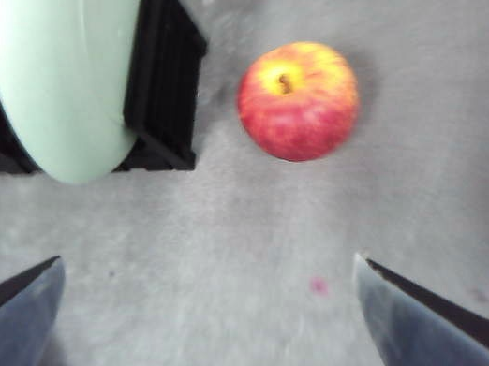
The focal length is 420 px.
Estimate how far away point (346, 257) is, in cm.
27.1
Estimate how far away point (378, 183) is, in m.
0.277
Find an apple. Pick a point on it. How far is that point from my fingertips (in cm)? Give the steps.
Where the fingertips would meet: pixel (215, 267), depth ≈ 13.4 cm
Apple: pixel (298, 102), depth ≈ 24.9 cm
Ahead = object depth - fingertip depth = 24.9 - 13.4 = 11.5 cm
Right of the fingertips ≈ 4.9 cm
Down from the fingertips ≈ -7.5 cm
Straight-line distance = sqrt(ahead^2 + right^2 + down^2) = sqrt(11.5^2 + 4.9^2 + (-7.5)^2) = 14.6 cm
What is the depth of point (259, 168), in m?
0.313
